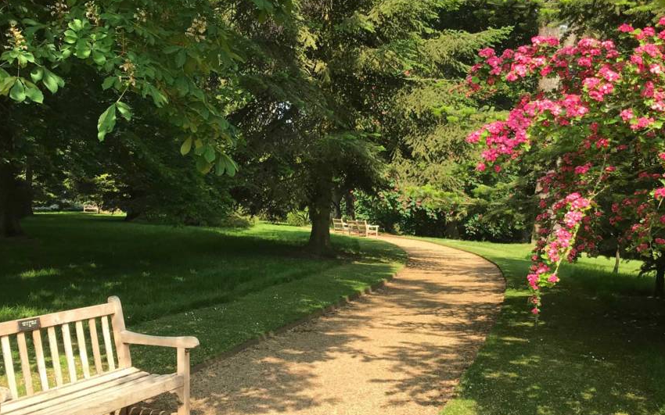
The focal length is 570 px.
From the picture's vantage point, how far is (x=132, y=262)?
14245 millimetres

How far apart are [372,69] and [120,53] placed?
1412 centimetres

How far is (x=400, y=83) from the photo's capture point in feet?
62.4

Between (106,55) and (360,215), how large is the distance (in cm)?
3309

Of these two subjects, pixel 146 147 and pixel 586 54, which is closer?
pixel 586 54

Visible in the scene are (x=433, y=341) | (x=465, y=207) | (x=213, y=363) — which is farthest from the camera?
(x=465, y=207)

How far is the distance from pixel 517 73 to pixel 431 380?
349 centimetres

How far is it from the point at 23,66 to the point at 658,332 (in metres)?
9.06

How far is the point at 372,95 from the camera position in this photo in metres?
19.5

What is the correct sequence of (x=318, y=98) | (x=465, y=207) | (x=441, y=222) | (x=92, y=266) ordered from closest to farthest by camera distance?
1. (x=465, y=207)
2. (x=92, y=266)
3. (x=318, y=98)
4. (x=441, y=222)

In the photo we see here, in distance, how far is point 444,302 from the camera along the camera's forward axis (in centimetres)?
1181

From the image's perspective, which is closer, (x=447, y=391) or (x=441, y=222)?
(x=447, y=391)

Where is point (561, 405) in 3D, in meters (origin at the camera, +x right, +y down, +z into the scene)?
(2.23, 1.93, 5.40)

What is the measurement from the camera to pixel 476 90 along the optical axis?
602 centimetres

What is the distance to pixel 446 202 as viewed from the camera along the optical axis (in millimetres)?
11692

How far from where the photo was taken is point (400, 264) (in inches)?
714

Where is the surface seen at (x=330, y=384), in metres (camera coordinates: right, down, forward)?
(-0.02, 1.97, 6.31)

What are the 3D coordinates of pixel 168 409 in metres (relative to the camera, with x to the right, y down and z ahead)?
(-1.50, 1.87, 5.27)

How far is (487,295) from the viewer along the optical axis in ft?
41.3

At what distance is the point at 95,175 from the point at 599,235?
37.6 feet

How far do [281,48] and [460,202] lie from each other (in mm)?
8515

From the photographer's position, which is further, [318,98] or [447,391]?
[318,98]

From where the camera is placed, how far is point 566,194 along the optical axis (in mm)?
5966
